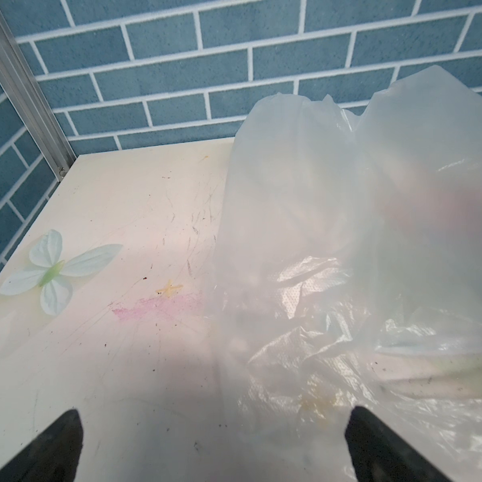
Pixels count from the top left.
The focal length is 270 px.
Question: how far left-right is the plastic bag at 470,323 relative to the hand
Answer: Best guess: 165 millimetres right.

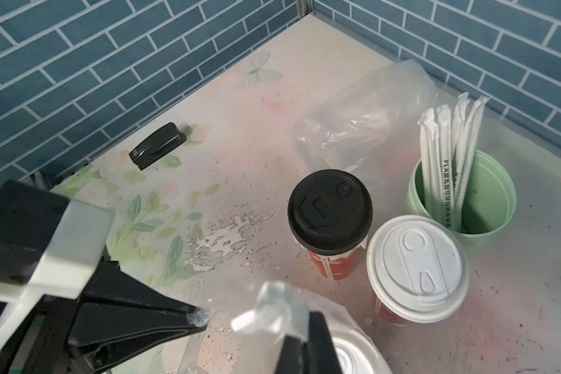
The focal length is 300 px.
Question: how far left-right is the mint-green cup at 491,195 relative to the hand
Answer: Best guess: 233 millimetres right.

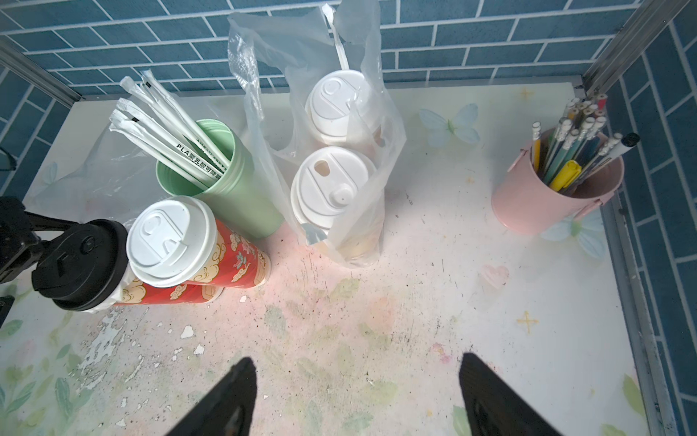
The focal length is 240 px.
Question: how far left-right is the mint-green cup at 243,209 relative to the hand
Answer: Best guess: 155 millimetres left.

